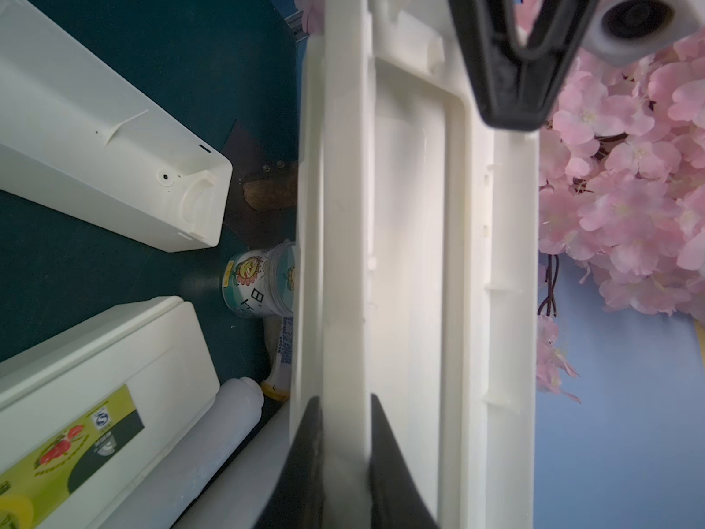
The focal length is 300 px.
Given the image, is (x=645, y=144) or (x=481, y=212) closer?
(x=481, y=212)

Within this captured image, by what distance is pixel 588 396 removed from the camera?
382 mm

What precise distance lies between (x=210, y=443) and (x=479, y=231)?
284 millimetres

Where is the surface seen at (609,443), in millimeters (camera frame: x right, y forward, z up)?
(297, 370, -193)

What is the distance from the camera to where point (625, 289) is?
0.259 metres

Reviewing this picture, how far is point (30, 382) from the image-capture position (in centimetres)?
13.7

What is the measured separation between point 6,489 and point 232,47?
494mm

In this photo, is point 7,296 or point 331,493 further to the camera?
point 7,296

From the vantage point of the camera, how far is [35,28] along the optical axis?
0.167 meters

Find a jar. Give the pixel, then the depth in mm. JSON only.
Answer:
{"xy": [262, 284], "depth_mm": 336}

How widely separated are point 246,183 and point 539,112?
0.389 m

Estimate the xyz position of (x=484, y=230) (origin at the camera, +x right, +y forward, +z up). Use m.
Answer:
(0.058, 0.133, 0.014)

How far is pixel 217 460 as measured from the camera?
274mm

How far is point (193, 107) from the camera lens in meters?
0.344

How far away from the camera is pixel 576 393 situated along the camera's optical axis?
0.386 metres

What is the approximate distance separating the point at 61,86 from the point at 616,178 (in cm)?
40.3

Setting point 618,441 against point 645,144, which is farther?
point 618,441

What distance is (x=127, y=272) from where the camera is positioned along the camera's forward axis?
0.260 meters
